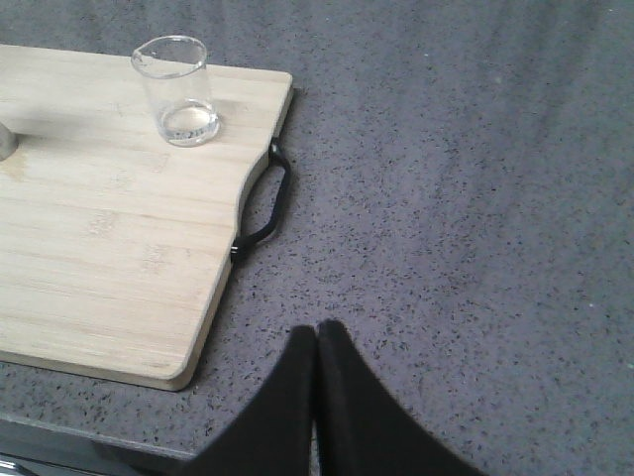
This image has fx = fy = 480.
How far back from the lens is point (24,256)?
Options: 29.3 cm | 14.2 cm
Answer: 29.3 cm
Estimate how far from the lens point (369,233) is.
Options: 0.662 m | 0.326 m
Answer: 0.326 m
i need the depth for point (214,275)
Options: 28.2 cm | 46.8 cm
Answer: 28.2 cm
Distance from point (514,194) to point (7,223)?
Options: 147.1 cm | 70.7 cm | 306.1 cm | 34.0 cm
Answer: 34.0 cm
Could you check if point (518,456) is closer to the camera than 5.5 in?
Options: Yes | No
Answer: No
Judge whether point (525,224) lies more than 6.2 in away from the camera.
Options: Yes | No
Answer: Yes
